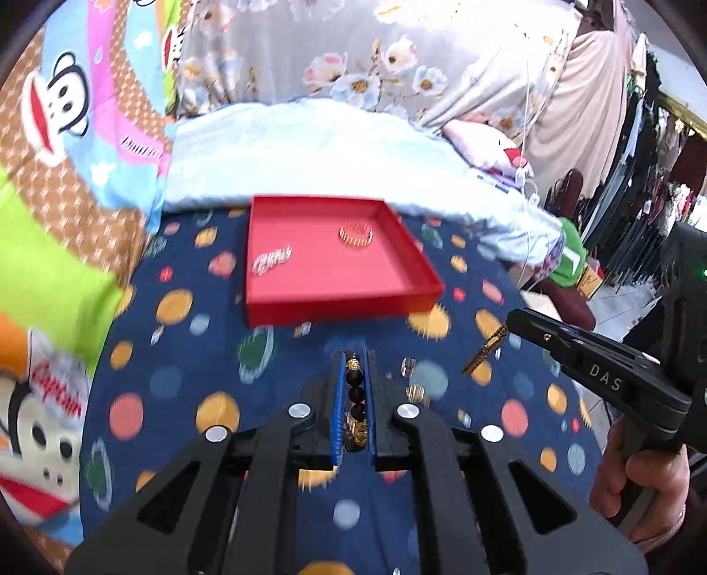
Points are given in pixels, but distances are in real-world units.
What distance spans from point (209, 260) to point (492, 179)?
1.050 m

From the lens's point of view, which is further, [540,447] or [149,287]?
[149,287]

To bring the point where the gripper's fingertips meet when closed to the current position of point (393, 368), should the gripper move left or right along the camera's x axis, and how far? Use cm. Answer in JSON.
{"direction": "right", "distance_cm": 4.6}

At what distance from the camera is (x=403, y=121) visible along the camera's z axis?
3.657 feet

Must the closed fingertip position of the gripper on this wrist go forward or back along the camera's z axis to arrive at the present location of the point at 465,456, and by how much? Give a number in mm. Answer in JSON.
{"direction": "back", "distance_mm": 72}

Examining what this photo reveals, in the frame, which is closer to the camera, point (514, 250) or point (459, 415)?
point (459, 415)

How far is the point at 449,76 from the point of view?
0.925 m

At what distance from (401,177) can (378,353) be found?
50.2 cm

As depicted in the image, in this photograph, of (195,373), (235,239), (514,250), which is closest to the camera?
(195,373)

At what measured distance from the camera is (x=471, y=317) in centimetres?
38.6

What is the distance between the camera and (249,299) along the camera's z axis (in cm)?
26.5

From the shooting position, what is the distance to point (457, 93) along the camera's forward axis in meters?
0.984

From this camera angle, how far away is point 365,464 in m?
0.219

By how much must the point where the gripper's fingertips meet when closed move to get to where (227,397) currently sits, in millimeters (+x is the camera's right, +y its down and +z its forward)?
(-126, 75, 104)

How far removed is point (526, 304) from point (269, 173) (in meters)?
0.580

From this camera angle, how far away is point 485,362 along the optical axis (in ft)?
1.083

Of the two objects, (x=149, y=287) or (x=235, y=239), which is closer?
(x=149, y=287)

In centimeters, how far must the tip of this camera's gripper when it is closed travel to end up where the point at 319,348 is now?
17.8

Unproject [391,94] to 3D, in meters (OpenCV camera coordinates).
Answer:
(0.174, -0.887, 1.019)

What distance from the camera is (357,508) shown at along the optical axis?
0.185 m

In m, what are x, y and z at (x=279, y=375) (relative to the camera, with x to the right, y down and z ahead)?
(-0.077, 0.092, 0.266)

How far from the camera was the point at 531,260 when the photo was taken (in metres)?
0.685

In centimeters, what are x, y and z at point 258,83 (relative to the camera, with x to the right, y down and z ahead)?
(-40.6, -86.6, 86.5)

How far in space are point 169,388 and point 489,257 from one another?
0.606m

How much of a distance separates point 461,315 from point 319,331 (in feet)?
0.707

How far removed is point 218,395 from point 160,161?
0.501 meters

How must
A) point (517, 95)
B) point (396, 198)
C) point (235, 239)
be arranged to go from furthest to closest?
point (517, 95)
point (396, 198)
point (235, 239)
